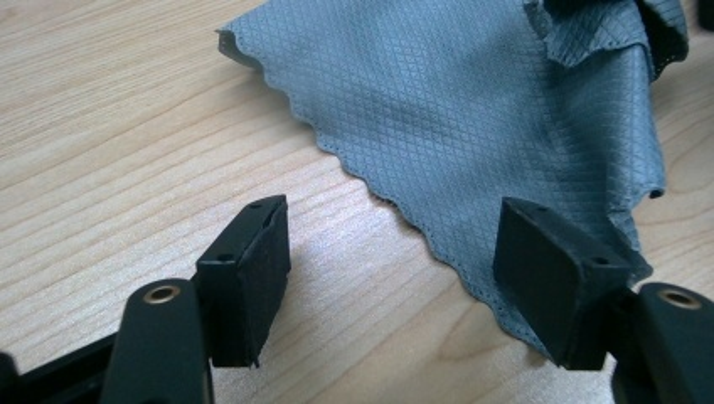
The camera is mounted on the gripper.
distance camera the spot at x=5, y=271
(Unit: millimeters) Digits only. -> 106
Distance of the cloth @ x=470, y=108 from the lens (millimeters)? Digits only. -> 120
How far away does the spot at x=125, y=51 sit from the point where this was shot (millimeters)? Digits only. -> 156
Tell me if the spot at x=620, y=265 is beyond 100 millimetres from the camera. Write 1 for yes and 0 for no. -> 0
How far would I have to move to get from the cloth @ x=470, y=108 to the spot at x=231, y=154 in a straight line (millimeters)? Digits only. -> 83
